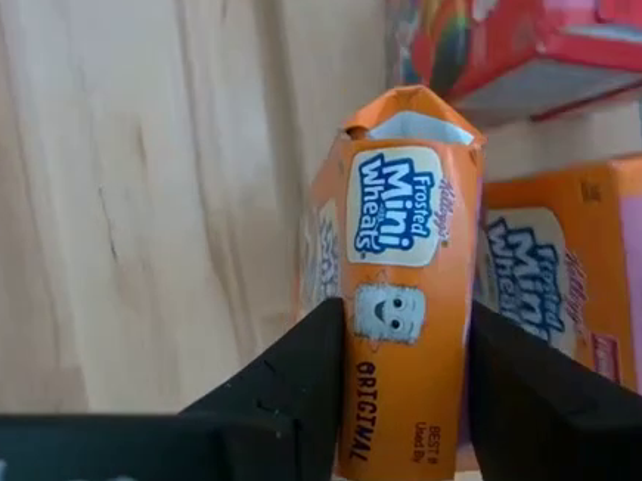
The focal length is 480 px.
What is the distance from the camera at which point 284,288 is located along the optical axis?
24.0 cm

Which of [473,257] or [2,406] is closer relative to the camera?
[473,257]

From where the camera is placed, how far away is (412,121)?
0.096m

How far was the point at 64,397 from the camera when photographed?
217mm

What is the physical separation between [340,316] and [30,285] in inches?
7.06

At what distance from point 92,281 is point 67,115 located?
7.6 centimetres

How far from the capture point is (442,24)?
0.558ft

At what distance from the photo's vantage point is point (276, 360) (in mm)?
74

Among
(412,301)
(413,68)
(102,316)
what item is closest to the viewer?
(412,301)

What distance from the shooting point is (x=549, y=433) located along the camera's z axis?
61mm

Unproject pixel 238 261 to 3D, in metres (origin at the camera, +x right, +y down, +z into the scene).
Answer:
(-0.040, 0.010, 0.236)

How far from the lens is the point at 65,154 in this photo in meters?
0.221

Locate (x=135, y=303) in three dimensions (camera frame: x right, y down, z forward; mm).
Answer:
(-85, 29, 225)

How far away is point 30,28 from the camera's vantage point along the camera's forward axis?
221 millimetres

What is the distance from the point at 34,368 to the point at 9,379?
0.034ft

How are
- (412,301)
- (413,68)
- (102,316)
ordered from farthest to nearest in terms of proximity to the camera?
(102,316) > (413,68) > (412,301)

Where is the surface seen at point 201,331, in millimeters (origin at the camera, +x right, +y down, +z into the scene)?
(-56, 43, 231)

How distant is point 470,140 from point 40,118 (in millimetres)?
204

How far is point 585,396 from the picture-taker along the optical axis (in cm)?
6.2

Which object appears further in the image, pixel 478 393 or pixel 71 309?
pixel 71 309

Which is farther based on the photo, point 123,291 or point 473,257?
point 123,291

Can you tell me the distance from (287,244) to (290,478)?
0.185 m
